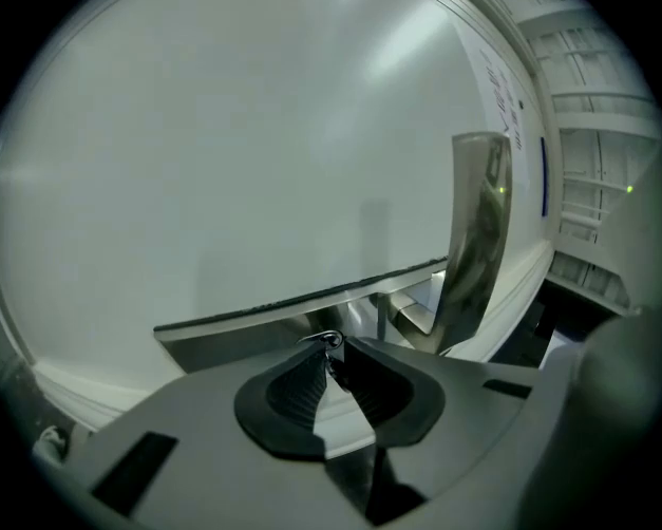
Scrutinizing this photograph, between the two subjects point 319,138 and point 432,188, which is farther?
point 432,188

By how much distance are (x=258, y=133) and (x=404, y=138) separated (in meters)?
0.097

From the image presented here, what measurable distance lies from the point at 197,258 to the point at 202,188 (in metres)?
0.039

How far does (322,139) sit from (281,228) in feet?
0.188

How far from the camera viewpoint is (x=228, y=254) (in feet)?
0.271

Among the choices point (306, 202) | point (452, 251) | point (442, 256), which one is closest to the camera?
point (452, 251)

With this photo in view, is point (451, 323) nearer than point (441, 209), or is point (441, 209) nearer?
point (451, 323)

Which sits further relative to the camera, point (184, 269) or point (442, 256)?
point (442, 256)

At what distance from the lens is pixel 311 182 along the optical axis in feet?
0.277

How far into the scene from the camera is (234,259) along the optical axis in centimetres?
8.4

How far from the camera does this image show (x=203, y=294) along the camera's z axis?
0.084 m

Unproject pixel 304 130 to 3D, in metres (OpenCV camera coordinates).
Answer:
(-0.015, -0.076, 0.074)

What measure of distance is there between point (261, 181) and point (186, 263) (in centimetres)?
6.5

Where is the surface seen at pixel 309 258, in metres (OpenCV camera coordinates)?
(-0.013, -0.004, 0.097)

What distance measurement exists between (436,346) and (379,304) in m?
0.054

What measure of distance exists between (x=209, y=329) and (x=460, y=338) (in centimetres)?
14.9

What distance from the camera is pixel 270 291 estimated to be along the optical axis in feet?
0.315

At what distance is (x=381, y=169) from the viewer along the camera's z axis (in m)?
0.093

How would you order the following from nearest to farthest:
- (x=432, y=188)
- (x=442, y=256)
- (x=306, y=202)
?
(x=306, y=202) → (x=432, y=188) → (x=442, y=256)

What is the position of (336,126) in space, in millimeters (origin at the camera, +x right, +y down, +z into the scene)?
(3, -83, 77)

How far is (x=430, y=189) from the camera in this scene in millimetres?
109

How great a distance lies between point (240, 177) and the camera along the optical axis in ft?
0.239

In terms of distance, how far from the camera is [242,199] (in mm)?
76
